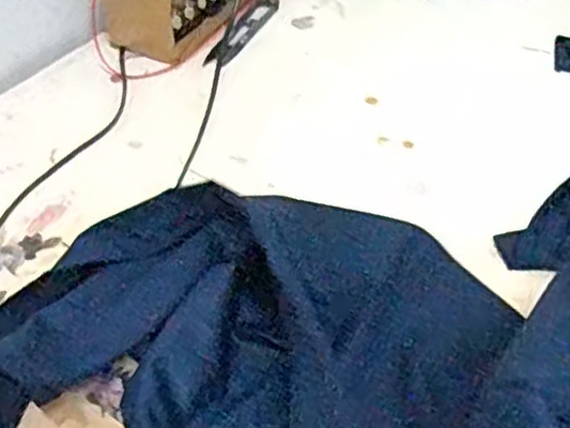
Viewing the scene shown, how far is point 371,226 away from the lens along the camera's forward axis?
473 millimetres

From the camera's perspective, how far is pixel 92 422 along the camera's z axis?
0.422 meters

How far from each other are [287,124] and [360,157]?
0.065 meters

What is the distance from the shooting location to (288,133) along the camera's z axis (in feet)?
1.919

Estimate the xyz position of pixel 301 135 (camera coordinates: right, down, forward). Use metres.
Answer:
(0.012, -0.060, 0.585)

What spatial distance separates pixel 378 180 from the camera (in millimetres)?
554

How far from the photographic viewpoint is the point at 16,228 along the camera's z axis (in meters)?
0.518

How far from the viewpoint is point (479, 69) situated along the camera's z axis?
2.110 feet

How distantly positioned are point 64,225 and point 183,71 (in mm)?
185

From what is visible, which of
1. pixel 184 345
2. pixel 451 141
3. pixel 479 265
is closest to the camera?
pixel 184 345

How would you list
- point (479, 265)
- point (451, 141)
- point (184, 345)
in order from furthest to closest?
point (451, 141) > point (479, 265) > point (184, 345)

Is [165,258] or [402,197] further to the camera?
[402,197]

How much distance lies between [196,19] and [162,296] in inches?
12.28

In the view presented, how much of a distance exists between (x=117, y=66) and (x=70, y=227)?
180 mm

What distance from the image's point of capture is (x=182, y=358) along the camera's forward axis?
42.2 cm

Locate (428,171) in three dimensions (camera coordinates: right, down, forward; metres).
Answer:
(0.102, -0.031, 0.558)

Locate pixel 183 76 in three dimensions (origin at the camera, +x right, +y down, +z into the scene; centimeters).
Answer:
(-8.5, -11.5, 62.8)

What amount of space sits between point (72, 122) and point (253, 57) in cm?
16.9

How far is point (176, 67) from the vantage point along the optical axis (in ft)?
2.098

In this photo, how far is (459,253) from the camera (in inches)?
19.82

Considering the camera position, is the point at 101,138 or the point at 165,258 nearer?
the point at 165,258

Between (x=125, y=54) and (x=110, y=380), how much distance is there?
322 millimetres

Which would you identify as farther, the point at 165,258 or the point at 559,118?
the point at 559,118
